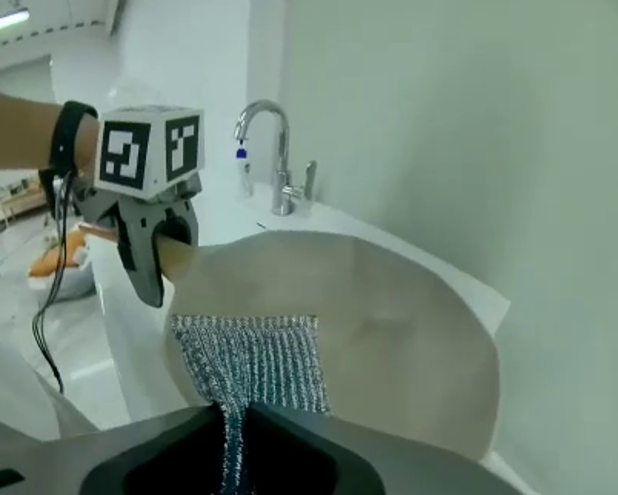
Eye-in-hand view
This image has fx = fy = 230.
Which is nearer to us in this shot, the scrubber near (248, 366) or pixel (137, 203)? the scrubber near (248, 366)
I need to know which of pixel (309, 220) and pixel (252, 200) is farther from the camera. pixel (252, 200)
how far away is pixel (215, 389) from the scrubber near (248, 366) 0.019 meters
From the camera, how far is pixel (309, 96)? 0.692 meters
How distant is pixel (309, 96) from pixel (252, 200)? 0.375 meters
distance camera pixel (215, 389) 0.089 meters
